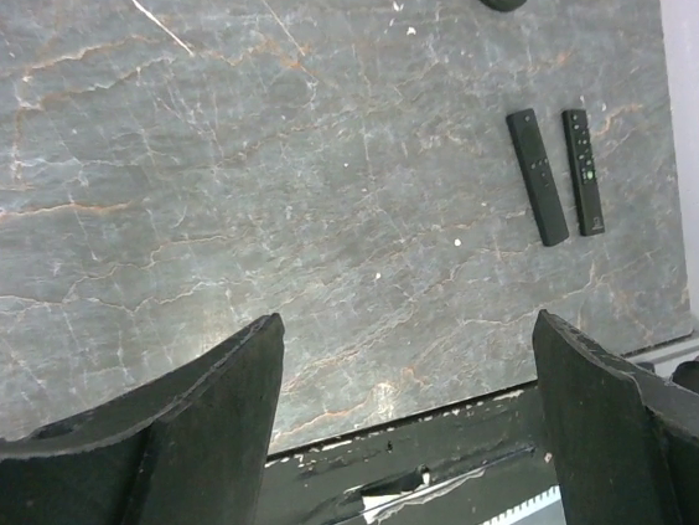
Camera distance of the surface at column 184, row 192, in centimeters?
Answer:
~38.2 cm
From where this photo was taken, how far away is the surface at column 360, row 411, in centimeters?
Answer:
~44.1 cm
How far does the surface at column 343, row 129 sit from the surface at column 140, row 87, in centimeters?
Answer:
~15.5 cm
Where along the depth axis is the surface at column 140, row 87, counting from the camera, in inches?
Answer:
~14.6 in
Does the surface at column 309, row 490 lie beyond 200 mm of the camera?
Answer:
yes
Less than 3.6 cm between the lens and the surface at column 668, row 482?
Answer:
no
